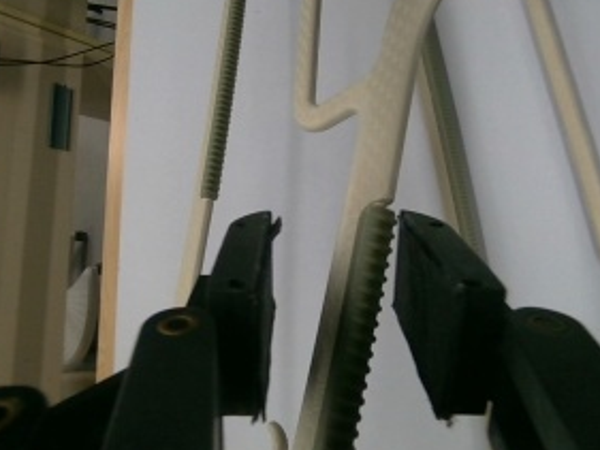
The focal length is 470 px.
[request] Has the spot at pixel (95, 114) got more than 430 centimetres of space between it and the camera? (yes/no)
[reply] No
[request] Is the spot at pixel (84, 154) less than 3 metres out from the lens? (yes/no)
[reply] Yes
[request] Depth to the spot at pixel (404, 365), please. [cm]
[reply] 23.2 centimetres
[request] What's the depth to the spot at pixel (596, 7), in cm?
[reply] 18.5 centimetres
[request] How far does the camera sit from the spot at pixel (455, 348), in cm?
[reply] 7.4 centimetres
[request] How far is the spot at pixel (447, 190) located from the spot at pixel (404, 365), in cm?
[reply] 8.9 centimetres
